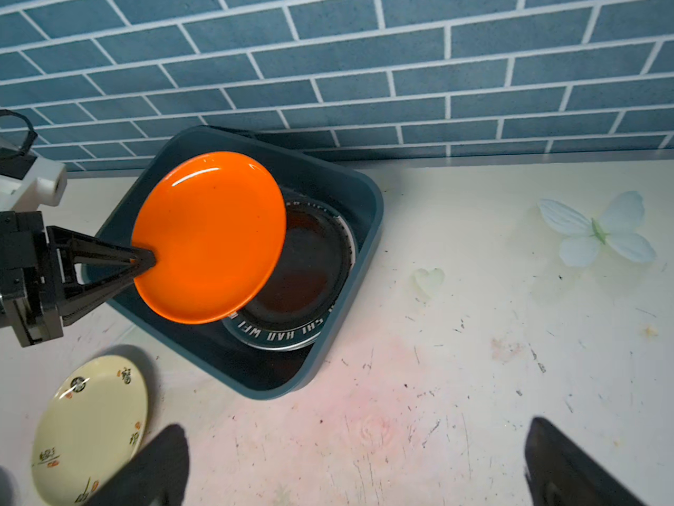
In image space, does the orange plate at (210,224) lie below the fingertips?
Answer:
no
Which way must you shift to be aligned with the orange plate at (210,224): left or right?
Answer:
left
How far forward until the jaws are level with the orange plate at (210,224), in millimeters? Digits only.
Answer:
249
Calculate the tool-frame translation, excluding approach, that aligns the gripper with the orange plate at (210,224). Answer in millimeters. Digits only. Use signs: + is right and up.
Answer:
-135, -61
